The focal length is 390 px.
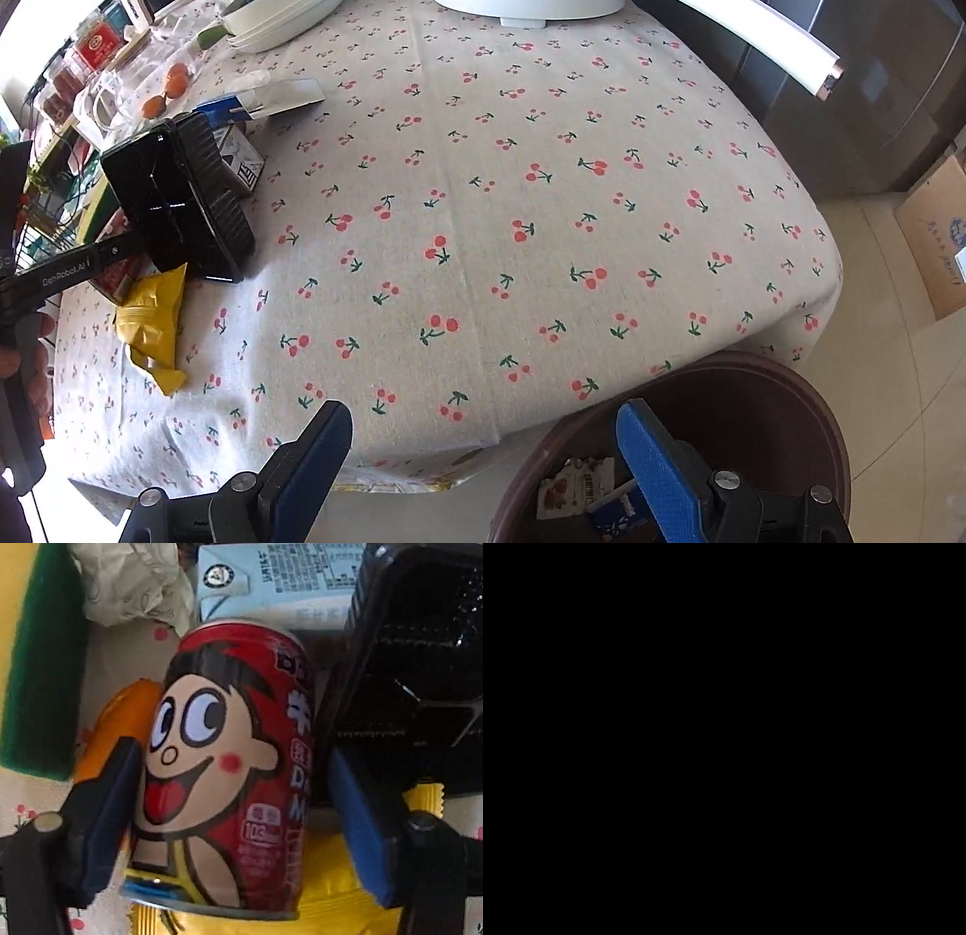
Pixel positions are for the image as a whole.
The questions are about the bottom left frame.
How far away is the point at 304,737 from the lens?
0.11 meters

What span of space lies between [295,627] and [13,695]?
92 millimetres

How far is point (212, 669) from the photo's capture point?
10.4cm

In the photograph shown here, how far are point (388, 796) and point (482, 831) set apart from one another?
108 millimetres

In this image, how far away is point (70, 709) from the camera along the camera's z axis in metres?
0.14

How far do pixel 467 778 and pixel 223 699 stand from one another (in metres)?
0.12

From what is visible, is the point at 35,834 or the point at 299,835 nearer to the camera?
the point at 35,834

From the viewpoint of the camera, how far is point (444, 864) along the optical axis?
0.229 feet

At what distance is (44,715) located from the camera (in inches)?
4.67

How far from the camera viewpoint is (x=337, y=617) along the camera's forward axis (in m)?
0.12

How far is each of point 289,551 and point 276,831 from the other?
0.10m

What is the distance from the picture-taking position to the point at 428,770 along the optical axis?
14.7 cm

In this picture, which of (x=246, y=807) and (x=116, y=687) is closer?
(x=246, y=807)

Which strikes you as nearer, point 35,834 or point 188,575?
point 35,834

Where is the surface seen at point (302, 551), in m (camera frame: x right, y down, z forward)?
(0.022, -0.066, 0.125)

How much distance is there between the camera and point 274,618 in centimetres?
12.2

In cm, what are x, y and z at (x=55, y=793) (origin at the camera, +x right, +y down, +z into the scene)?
(-7.6, 2.6, 14.8)

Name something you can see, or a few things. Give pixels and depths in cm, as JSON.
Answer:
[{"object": "blue milk carton", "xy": [282, 584], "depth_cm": 12.1}, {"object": "yellow-green sponge", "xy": [17, 651], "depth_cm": 10.0}, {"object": "red cartoon drink can", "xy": [231, 771], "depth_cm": 9.3}, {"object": "yellow snack wrapper", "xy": [289, 928], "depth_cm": 12.3}]
